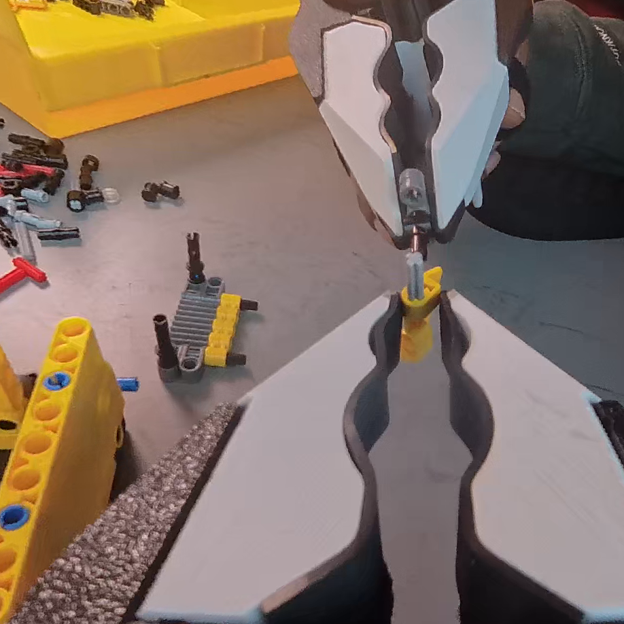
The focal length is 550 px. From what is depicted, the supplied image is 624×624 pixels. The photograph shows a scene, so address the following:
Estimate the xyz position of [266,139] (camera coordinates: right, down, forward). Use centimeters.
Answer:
(-2.3, -10.6, 37.1)

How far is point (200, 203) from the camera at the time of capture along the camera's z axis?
0.315m

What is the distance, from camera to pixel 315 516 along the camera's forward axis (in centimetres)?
7.5

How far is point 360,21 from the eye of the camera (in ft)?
0.708

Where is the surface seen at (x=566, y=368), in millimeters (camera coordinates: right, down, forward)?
(125, 28, 246)

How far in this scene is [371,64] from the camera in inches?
7.85

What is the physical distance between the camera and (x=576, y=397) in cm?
8.8

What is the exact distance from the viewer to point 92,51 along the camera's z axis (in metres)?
0.309

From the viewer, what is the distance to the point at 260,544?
7.2cm

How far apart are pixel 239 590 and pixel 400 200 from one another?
12.5cm

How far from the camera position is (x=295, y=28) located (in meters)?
0.230

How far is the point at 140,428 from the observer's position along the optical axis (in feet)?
0.703

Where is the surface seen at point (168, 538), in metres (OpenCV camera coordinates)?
(-0.018, 0.030, 0.076)
